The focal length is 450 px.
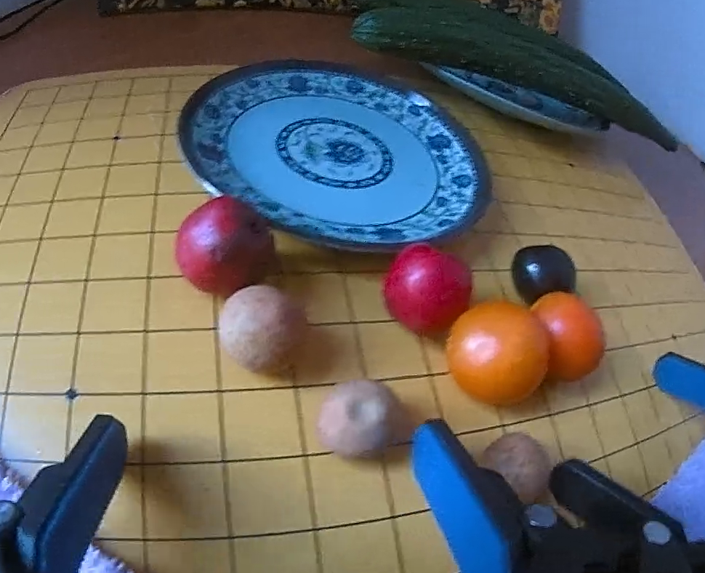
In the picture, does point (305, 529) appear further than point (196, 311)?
No

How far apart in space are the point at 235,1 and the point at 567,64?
27.7cm

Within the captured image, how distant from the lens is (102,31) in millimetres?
272

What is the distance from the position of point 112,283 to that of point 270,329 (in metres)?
0.066

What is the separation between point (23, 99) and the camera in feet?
0.641

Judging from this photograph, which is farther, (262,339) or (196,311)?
(196,311)

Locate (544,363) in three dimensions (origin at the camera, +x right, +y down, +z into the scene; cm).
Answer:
(6.2, 2.4, 13.2)

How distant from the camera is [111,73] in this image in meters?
0.225

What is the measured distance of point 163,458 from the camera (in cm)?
11.0

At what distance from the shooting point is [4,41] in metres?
0.252

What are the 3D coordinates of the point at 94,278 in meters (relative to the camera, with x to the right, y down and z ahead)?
(-0.091, -0.003, 0.139)

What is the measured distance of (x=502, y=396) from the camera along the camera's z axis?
0.133 m

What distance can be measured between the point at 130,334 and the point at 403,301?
0.290 ft

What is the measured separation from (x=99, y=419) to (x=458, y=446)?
0.090 m

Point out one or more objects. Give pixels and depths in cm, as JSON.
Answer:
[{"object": "yellow grid board", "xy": [141, 316], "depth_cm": 13.5}, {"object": "empty blue-and-white plate", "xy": [337, 153], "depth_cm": 20.6}, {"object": "dark plum", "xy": [544, 271], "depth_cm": 16.5}]

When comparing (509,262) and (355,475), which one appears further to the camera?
(509,262)

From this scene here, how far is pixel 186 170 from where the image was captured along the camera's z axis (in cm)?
18.2

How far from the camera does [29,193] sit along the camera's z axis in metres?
0.155
